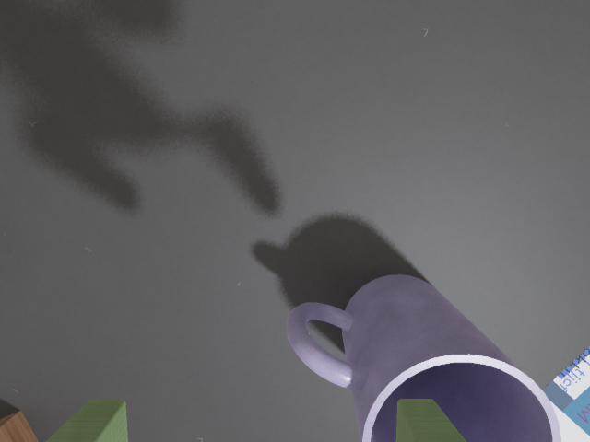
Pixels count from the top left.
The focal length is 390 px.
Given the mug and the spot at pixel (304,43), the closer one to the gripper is the mug.
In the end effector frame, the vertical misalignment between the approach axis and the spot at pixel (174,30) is 15.3 cm up.
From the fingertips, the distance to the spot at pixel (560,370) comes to 23.5 cm.
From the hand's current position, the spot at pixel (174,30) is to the left.
